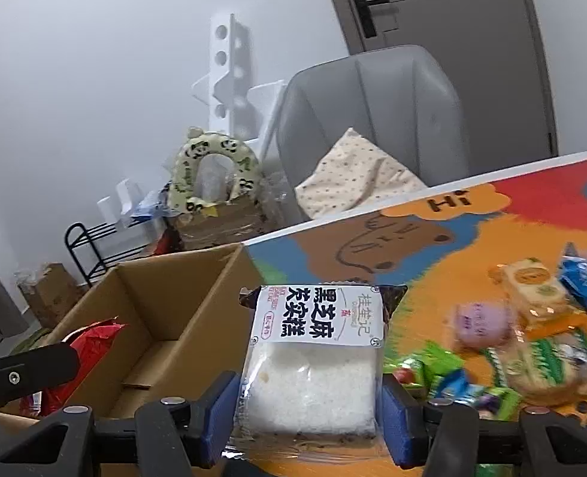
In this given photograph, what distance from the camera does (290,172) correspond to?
3.716 feet

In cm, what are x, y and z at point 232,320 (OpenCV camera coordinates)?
(-4.5, 6.0, 32.3)

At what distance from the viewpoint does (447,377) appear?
0.868 feet

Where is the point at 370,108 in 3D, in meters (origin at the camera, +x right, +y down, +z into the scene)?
(0.197, -0.341, 1.126)

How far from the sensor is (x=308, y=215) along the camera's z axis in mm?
1094

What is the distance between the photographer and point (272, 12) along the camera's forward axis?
1791mm

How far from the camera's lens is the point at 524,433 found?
77mm

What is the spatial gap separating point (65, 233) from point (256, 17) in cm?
159.6

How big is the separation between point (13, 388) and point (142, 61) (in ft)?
6.88

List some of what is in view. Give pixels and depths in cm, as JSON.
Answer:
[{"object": "black-and-white label", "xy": [307, 315], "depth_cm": 15.1}, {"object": "colourful table mat", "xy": [467, 263], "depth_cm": 42.0}, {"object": "cardboard box", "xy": [172, 310], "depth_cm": 43.5}]

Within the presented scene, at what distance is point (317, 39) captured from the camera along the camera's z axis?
1.83m

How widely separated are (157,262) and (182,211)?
1519 mm

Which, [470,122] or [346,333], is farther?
[470,122]

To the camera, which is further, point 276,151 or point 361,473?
point 276,151

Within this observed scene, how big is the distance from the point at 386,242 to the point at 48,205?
93.49 inches

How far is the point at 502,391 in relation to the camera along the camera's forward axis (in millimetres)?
234

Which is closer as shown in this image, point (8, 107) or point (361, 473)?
point (361, 473)

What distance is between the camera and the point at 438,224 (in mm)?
509
